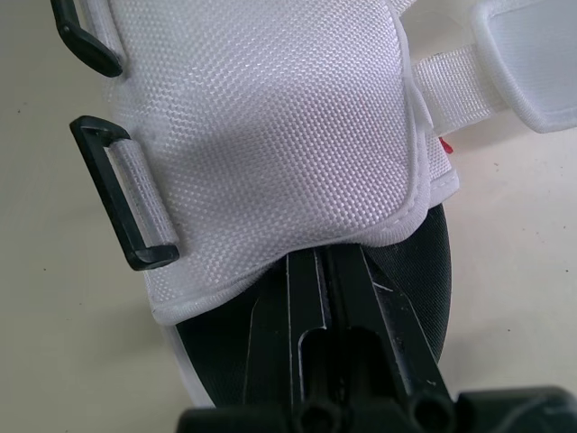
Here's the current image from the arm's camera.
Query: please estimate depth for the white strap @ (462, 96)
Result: The white strap @ (462, 96) sits about 9.5 cm away.
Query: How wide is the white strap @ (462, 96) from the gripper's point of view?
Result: roughly 1.9 cm
